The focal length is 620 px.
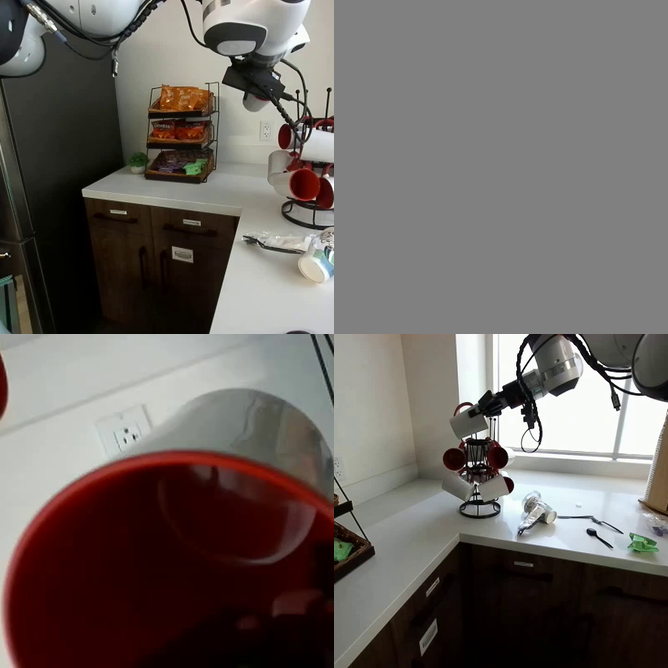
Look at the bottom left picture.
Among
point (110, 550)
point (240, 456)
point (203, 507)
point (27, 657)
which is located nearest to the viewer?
point (240, 456)

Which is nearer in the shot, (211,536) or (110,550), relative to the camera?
(110,550)

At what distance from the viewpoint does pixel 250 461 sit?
4.52 inches

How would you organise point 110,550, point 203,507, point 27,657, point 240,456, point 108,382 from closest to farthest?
point 240,456
point 27,657
point 110,550
point 203,507
point 108,382

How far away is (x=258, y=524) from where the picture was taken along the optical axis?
0.21m

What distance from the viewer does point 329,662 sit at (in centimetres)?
9.8

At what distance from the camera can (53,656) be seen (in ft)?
0.50

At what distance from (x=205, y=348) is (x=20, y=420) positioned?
0.871 ft

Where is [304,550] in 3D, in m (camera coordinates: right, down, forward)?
(0.048, 0.017, 0.211)

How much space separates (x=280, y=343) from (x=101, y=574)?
74.0 cm

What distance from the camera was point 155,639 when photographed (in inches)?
7.16

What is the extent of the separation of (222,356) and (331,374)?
0.15 meters

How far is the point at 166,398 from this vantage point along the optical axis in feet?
2.77

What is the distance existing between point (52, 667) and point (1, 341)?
748 mm

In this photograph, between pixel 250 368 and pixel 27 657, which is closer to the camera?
pixel 27 657

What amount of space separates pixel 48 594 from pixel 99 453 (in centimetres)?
69.5

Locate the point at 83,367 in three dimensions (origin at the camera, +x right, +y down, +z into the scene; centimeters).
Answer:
(-10.9, -17.9, 84.7)

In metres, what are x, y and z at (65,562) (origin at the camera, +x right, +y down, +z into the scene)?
(-0.025, 0.016, 0.160)

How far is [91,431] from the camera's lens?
2.762ft

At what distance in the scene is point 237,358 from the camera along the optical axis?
2.792 feet

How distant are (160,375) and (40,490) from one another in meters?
0.22

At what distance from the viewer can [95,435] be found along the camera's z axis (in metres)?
0.84
